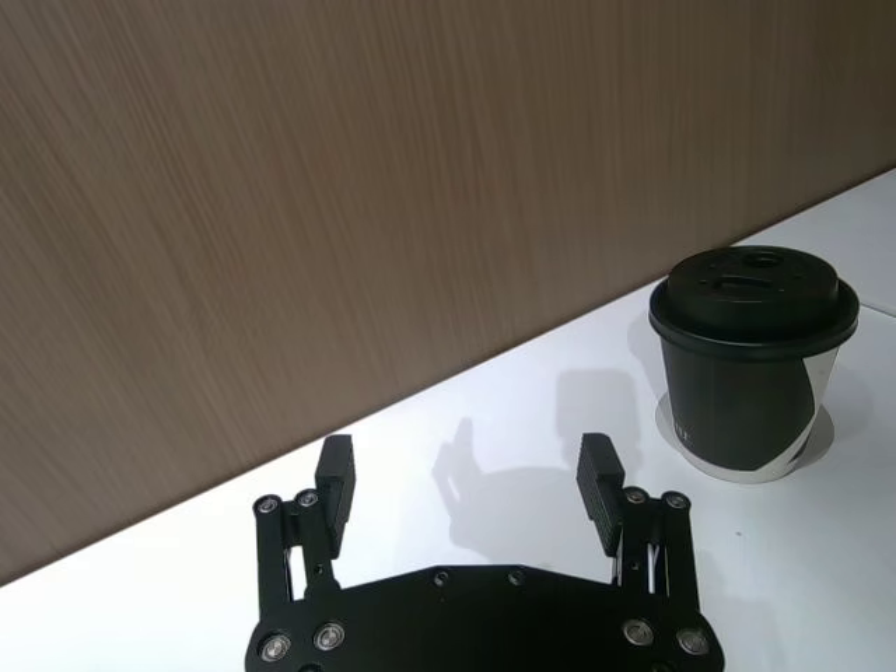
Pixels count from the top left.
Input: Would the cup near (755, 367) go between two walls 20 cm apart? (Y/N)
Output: Y
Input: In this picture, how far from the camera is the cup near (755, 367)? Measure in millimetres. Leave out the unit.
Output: 233
